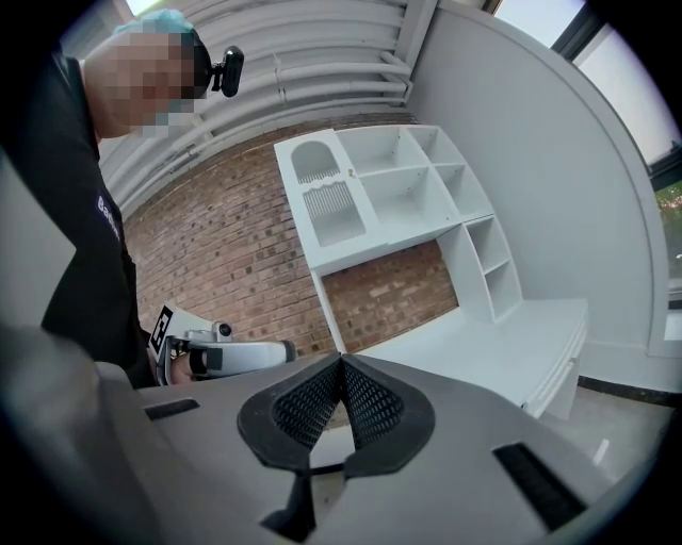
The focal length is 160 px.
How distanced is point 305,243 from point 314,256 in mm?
59

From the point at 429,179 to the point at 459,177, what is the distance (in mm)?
280

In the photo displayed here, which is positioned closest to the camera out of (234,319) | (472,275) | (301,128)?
(472,275)

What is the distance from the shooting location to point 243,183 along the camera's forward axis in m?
0.91

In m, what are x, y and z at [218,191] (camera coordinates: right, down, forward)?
(-0.851, -0.557, 0.886)

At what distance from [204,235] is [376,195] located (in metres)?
1.08

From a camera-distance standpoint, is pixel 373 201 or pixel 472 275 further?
pixel 373 201

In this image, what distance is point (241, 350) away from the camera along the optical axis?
0.389 feet

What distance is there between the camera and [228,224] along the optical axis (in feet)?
2.82

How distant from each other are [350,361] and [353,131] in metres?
0.97

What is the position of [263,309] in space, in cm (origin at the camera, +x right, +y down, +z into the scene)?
(-42.1, 20.5, 80.6)

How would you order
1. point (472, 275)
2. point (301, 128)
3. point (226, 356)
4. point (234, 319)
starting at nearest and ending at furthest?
point (226, 356)
point (472, 275)
point (234, 319)
point (301, 128)

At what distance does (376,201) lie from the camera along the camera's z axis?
84.1cm

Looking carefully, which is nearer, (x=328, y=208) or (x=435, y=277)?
(x=328, y=208)

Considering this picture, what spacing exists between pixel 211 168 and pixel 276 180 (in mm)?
609

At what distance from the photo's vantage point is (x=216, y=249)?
32.78 inches

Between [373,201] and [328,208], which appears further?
[373,201]

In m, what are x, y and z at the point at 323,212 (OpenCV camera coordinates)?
(-0.083, -0.266, 0.698)

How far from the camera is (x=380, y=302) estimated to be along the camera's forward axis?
0.86 m

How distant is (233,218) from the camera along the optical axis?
0.87 meters

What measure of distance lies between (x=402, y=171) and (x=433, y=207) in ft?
0.81

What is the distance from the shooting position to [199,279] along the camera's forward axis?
799mm

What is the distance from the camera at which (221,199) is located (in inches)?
34.62
